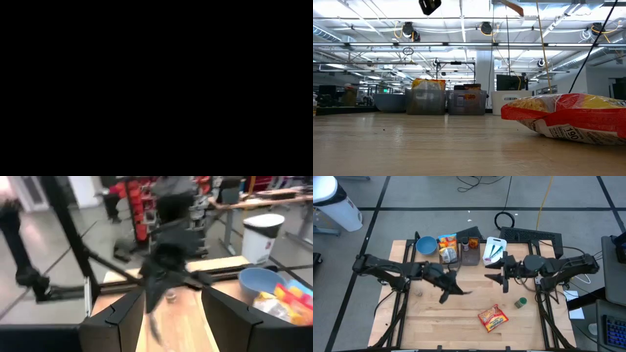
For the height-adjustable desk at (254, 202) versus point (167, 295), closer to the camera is point (167, 295).
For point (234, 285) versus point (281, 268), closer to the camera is point (234, 285).
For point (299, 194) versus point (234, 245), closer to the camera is point (299, 194).
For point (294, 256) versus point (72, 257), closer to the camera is point (294, 256).
